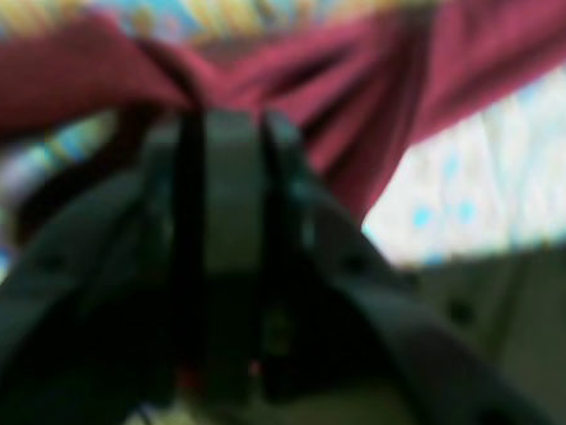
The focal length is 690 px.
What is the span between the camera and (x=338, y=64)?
23.3 centimetres

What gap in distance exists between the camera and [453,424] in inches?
2.59

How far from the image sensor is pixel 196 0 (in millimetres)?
190

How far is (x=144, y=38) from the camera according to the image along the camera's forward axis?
0.181 m

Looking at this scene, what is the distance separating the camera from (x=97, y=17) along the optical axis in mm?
170

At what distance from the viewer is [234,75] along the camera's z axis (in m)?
0.208

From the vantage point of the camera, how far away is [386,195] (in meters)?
0.290

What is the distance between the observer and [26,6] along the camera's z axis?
0.509 ft
